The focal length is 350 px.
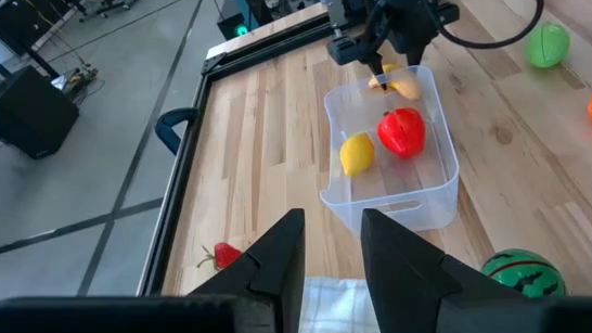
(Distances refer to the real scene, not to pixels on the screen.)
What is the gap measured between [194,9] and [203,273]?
4.894 metres

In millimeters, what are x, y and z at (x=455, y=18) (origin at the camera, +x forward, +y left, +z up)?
(437, -204, 188)

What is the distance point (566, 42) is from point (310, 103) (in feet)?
1.244

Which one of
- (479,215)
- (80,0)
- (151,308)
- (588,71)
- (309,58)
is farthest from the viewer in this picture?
(80,0)

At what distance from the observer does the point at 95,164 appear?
2930 mm

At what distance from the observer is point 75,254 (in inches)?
87.86

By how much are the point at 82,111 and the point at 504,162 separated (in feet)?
14.308

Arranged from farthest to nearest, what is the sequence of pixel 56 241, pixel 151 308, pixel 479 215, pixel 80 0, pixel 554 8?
pixel 80 0 > pixel 56 241 > pixel 554 8 > pixel 479 215 > pixel 151 308

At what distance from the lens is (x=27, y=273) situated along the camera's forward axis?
7.587 feet

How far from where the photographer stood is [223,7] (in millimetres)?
2262

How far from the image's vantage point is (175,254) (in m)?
0.526

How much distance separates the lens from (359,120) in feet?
1.796

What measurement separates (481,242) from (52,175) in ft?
11.890

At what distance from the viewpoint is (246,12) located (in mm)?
1833

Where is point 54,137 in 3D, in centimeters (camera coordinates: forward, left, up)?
(345.5, 234.1, 28.5)

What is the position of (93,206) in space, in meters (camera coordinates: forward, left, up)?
(2.507, 1.425, -0.283)

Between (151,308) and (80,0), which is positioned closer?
(151,308)

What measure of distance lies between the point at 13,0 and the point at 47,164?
1.989 m

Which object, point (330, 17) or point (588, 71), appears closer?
point (588, 71)

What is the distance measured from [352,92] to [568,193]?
0.989 ft

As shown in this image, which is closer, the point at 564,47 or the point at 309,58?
the point at 564,47

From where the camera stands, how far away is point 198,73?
10.719ft

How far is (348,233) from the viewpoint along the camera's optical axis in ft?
1.398
